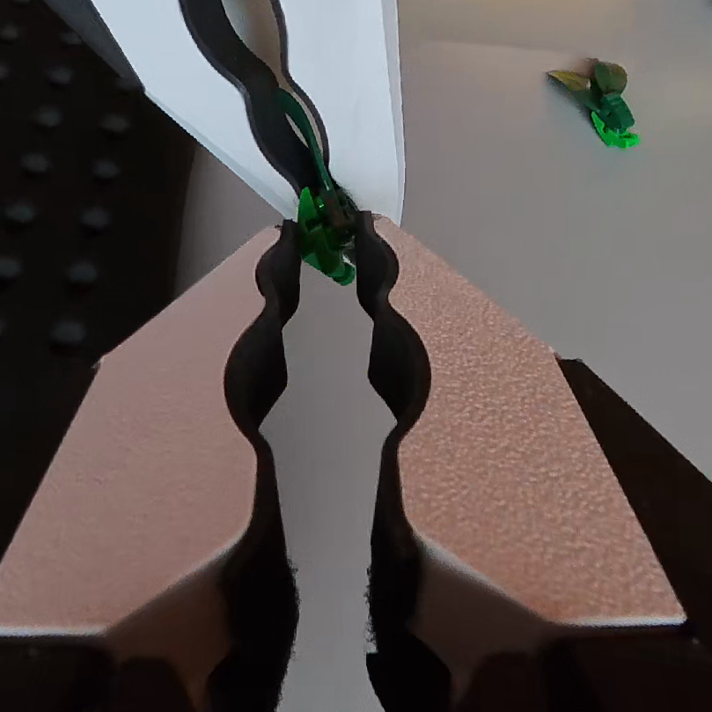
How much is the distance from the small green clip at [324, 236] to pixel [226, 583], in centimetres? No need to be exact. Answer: about 9 cm
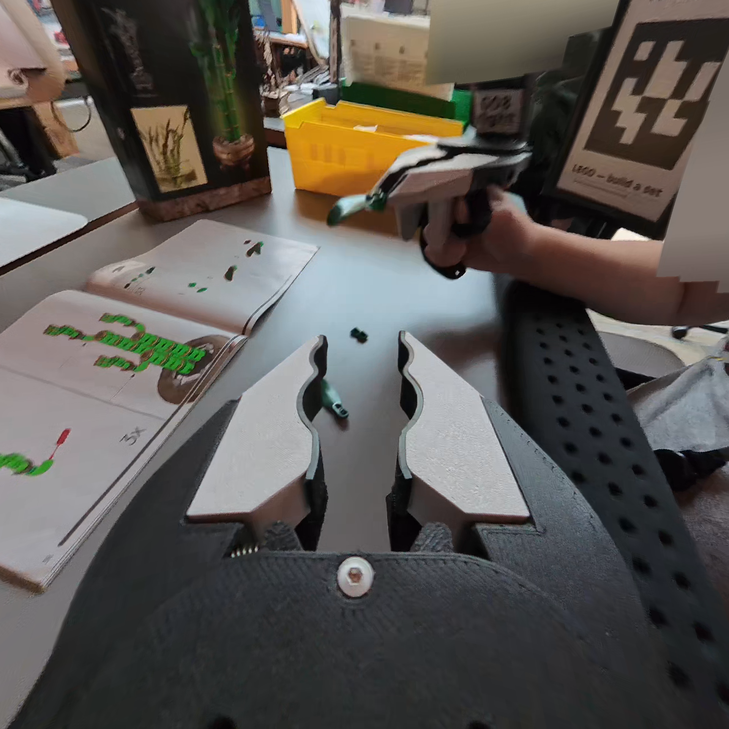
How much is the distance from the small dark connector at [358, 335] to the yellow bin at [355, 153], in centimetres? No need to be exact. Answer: about 35 cm
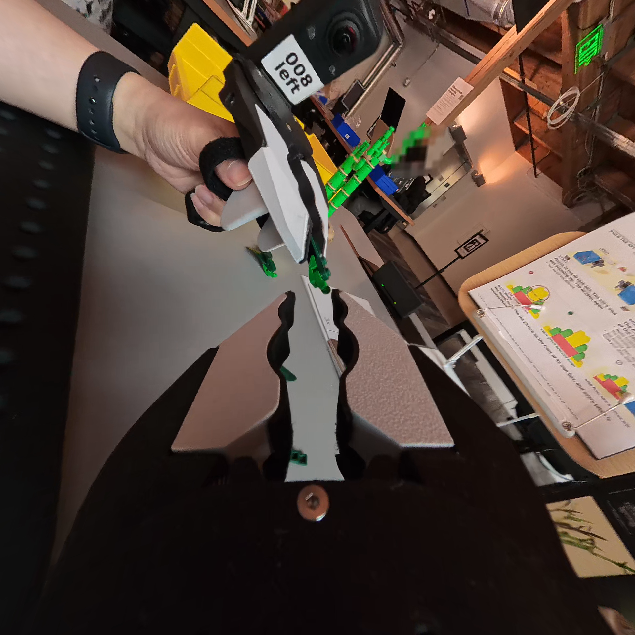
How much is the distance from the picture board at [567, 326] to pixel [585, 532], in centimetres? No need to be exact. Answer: about 27 cm
